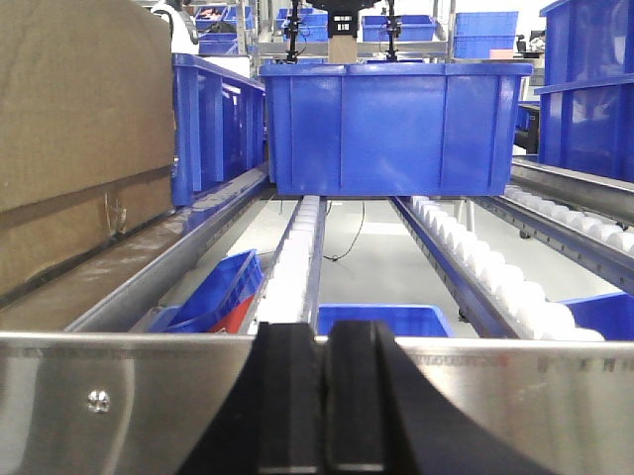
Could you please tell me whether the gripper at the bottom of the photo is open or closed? The gripper looks closed, with its dark fingers together.
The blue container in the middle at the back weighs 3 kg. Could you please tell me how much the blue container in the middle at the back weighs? It weighs 3 kg.
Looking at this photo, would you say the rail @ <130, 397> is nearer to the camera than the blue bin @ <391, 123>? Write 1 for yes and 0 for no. 1
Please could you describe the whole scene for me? The photo shows a metal rack with rows of white rollers running away from the camera. Blue containers sit at the far end and to the sides, and a large brown cardboard-like surface stands on the left. Dark gripper fingers are visible at the bottom, in front of a shiny metal edge.
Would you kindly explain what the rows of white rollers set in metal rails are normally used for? They are normally used to let boxes or bins roll along easily.
